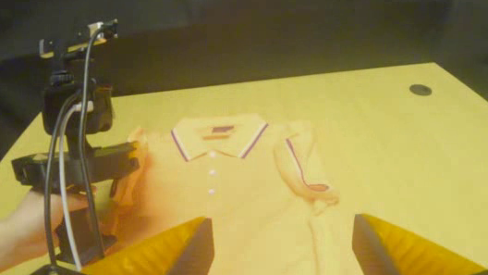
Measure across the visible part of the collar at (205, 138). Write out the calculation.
Real size ≈ 15.4 cm
Endpoints: (174, 141), (261, 134)
Size in the image = √((261 - 174)² + (141 - 134)²) = 87 px
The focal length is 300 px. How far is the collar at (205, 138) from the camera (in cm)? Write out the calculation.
Depth = focal length × real size / size in the image = 300 × 15.4 / 87 = 53.1 cm
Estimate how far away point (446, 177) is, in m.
0.386
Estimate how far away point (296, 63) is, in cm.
68.8
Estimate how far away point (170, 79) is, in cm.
65.6
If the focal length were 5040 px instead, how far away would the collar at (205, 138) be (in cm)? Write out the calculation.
Depth = focal length × real size / size in the image = 5040 × 15.4 / 87 = 892.1 cm
